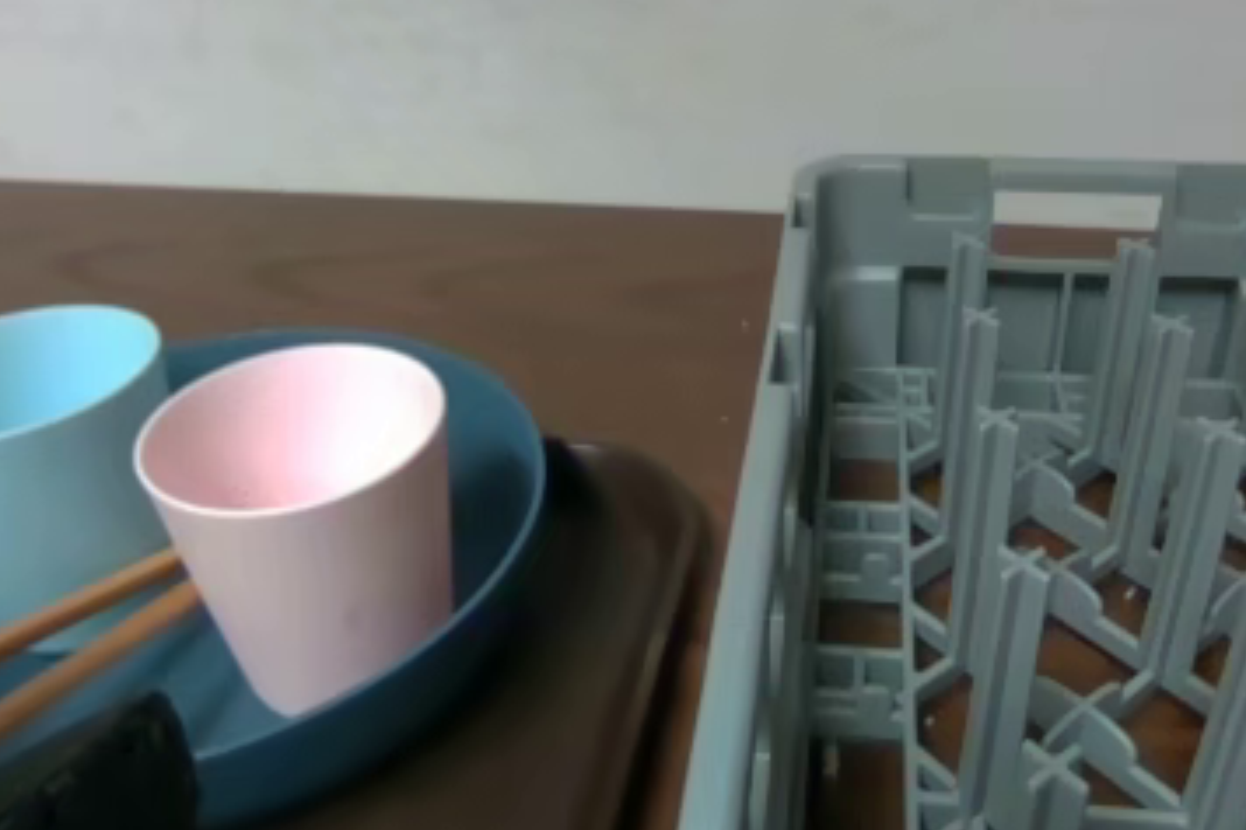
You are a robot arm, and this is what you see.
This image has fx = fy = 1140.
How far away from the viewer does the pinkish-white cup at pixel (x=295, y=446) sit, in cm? Around 31.2cm
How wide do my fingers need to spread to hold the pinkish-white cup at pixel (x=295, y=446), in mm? Around 65mm
